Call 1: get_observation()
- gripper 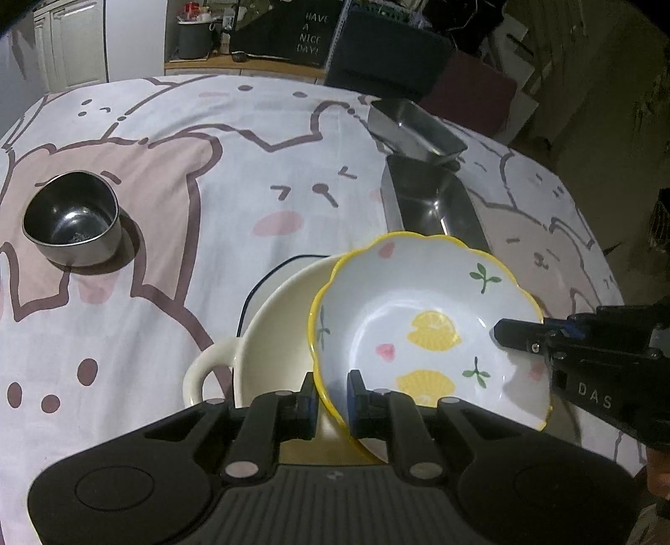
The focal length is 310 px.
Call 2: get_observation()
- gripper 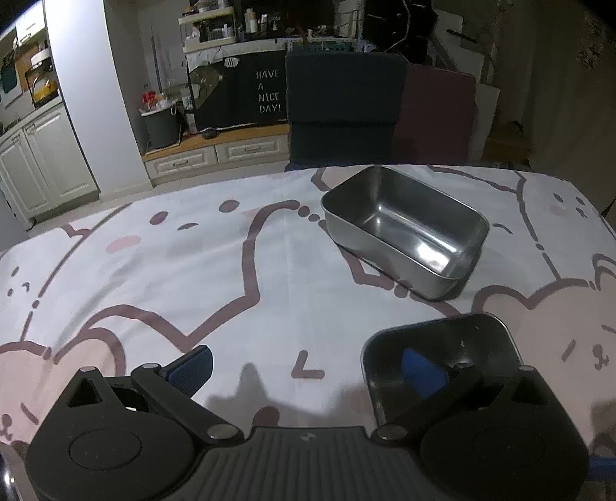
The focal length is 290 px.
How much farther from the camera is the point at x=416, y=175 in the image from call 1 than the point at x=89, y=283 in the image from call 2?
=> 8.9 cm
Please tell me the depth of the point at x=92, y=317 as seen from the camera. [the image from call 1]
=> 19.7 cm
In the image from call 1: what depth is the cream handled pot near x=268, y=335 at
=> 17.9 cm
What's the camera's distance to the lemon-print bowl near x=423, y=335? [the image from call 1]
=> 19.5 cm
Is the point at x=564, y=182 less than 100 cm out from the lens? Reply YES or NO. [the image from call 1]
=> NO
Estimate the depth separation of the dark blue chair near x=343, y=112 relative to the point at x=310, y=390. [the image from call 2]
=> 65.4 cm
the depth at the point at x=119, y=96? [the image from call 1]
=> 32.7 cm
